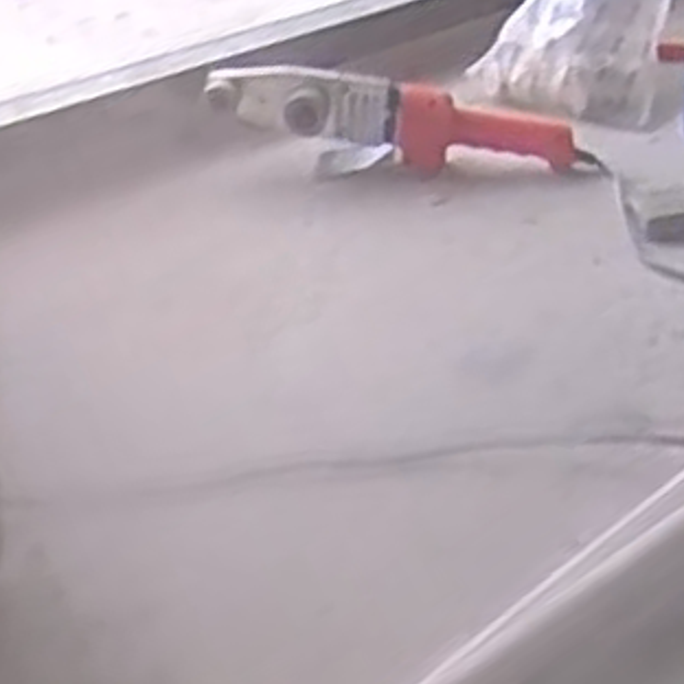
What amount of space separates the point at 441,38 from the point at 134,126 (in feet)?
1.217

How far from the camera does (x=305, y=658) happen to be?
3.223ft

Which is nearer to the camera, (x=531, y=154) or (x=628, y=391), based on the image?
(x=628, y=391)

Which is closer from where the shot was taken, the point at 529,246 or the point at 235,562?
the point at 235,562

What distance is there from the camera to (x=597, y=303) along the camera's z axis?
3.848 feet

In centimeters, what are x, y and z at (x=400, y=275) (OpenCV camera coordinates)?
(4.9, -5.6, 123.5)

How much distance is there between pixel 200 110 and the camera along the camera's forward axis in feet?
4.539

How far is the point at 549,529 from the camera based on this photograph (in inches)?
35.53

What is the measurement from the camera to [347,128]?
134.4 centimetres

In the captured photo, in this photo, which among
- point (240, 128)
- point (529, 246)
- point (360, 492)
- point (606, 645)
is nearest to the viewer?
point (606, 645)

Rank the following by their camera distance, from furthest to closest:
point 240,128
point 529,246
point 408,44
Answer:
point 408,44
point 240,128
point 529,246

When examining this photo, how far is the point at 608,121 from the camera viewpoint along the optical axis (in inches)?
57.71

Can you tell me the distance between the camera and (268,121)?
135.2cm

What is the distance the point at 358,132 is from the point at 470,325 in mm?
261

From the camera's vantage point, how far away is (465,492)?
0.949 meters

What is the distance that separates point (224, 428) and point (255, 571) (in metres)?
0.139

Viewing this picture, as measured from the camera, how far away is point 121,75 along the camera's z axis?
1.411 meters

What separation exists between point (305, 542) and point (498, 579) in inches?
5.85

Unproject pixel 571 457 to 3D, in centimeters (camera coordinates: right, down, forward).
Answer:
(15.0, 7.5, 97.2)

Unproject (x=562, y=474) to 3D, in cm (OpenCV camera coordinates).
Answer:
(14.1, 8.4, 94.6)

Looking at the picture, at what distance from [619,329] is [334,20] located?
617 millimetres

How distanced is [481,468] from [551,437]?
7.4 cm
